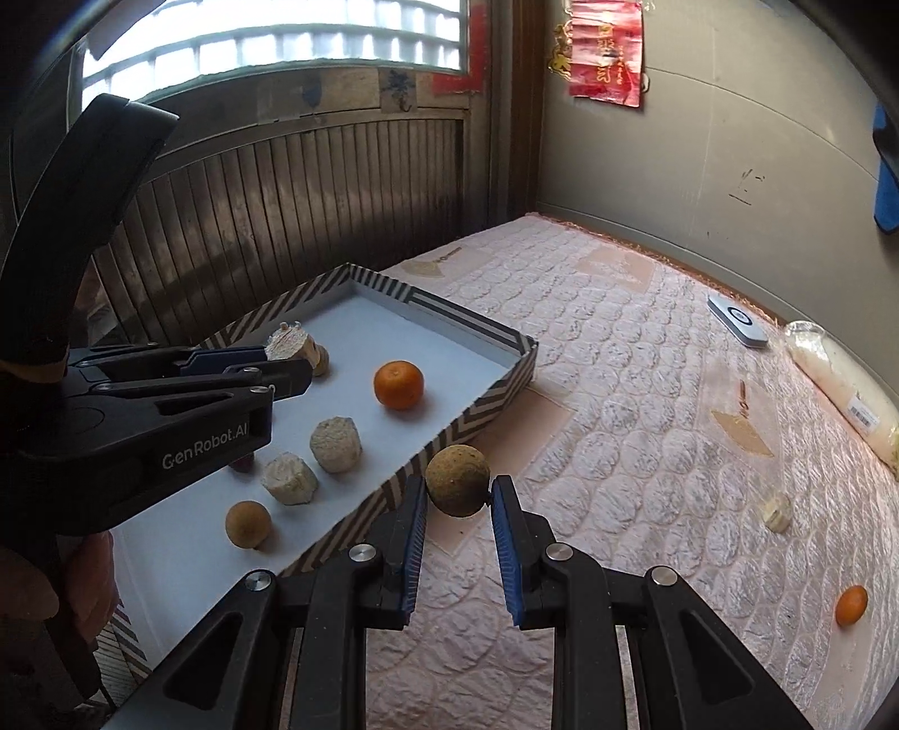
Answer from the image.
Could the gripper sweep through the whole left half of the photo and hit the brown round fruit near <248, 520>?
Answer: yes
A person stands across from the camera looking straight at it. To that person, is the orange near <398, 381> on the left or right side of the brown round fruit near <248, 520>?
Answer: left
